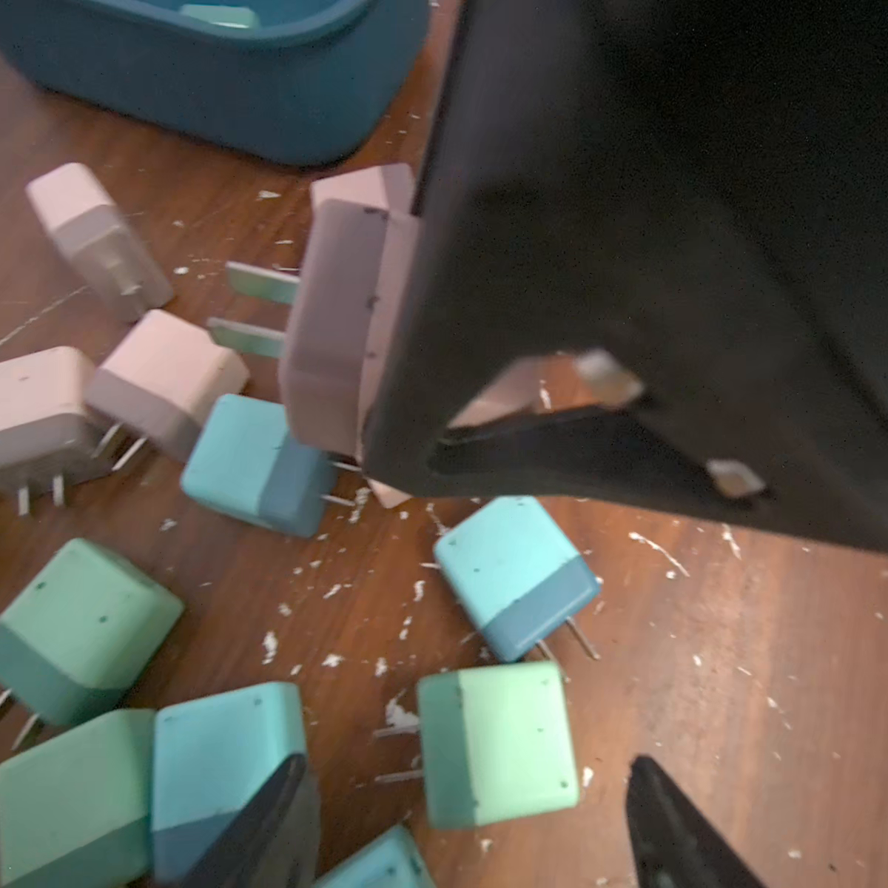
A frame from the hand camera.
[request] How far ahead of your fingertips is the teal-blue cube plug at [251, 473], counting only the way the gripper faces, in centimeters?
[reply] Approx. 10 centimeters
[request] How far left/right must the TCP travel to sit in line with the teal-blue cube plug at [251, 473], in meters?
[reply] Left by 0.08 meters
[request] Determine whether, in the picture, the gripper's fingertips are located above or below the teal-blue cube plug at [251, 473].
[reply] Below
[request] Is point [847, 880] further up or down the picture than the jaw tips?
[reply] Down
